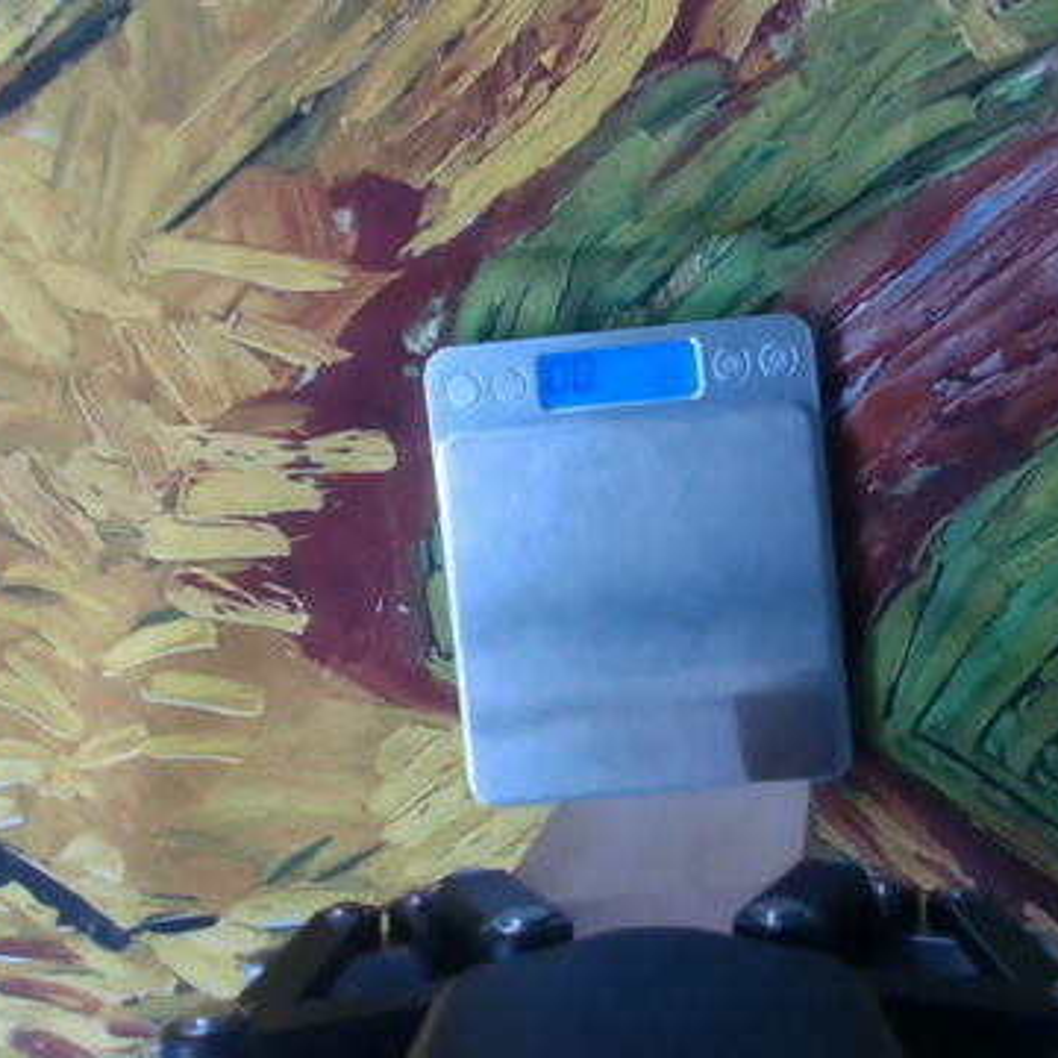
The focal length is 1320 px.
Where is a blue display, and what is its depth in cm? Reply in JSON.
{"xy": [621, 374], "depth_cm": 34.0}
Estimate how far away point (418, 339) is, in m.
0.349
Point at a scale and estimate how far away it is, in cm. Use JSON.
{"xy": [645, 606], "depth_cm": 34.1}
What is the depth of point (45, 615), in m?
0.364
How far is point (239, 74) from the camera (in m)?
0.349
